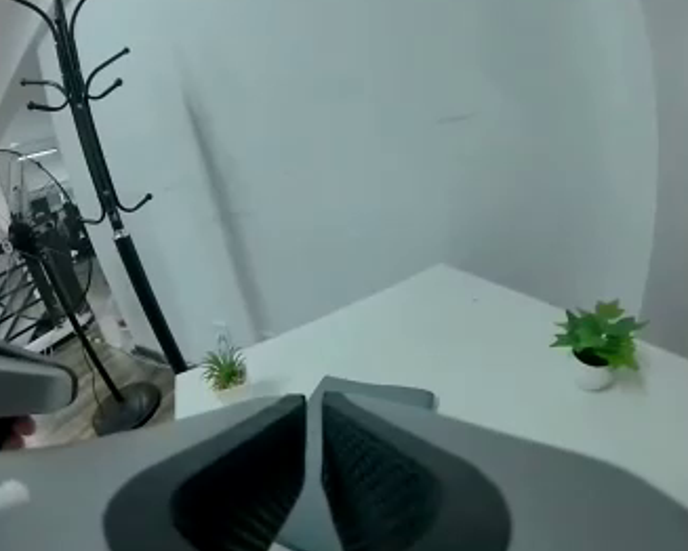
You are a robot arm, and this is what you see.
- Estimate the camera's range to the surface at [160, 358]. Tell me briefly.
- Relative to the camera, the surface at [160, 358] sits at a depth of 1821 mm.
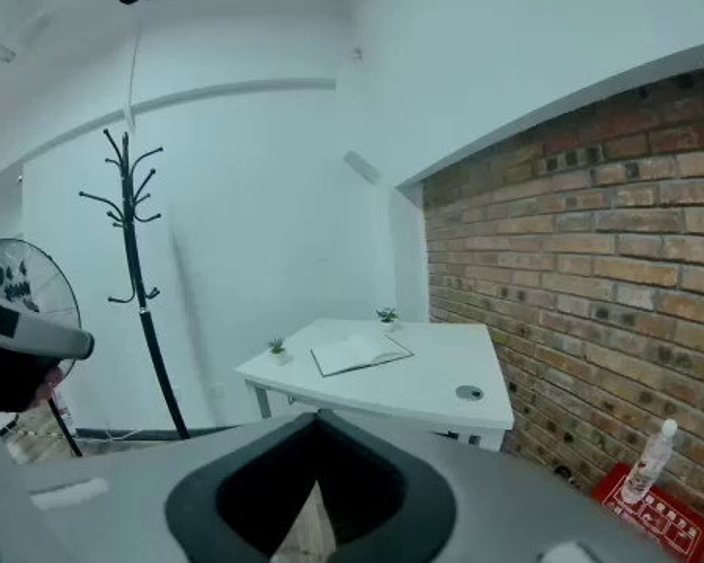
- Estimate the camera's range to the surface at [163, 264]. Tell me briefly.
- Relative to the camera, the surface at [163, 264] sits at a depth of 1065 mm.
